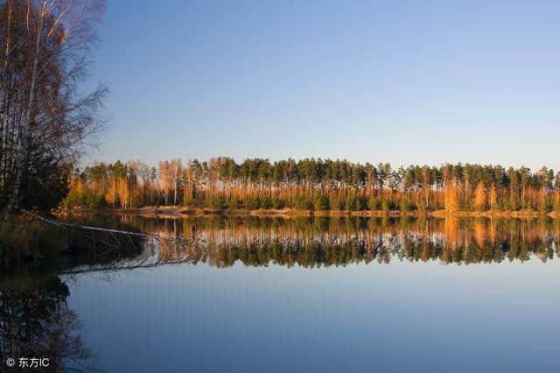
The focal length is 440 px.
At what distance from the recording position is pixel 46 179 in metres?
16.8

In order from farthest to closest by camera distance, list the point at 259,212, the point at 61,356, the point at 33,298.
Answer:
1. the point at 259,212
2. the point at 33,298
3. the point at 61,356

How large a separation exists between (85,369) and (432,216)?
72.9 meters

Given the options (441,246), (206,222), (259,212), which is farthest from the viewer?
(259,212)

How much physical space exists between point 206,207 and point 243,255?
5889cm

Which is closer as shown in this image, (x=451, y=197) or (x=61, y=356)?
(x=61, y=356)

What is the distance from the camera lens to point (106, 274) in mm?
12758

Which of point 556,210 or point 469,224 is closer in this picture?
point 469,224

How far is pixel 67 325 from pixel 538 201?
287 feet

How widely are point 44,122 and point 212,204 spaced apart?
5895 centimetres

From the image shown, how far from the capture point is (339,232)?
31547 mm

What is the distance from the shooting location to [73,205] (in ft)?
207

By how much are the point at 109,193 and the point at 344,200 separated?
41625 millimetres

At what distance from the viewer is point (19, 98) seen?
1583cm

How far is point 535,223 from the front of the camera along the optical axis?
4891cm

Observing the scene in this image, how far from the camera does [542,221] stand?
2254 inches

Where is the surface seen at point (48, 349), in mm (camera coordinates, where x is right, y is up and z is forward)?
(-3333, -2350, 6277)

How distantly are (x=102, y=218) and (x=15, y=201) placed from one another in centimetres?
568

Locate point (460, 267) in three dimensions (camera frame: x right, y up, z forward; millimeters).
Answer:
(6664, -2985, 16078)

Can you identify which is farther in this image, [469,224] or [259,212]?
[259,212]

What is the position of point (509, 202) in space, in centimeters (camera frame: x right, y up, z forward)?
(4110, -290, 7800)

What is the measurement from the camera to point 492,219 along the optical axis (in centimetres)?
6106

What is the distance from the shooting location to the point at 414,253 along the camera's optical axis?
20.0 m
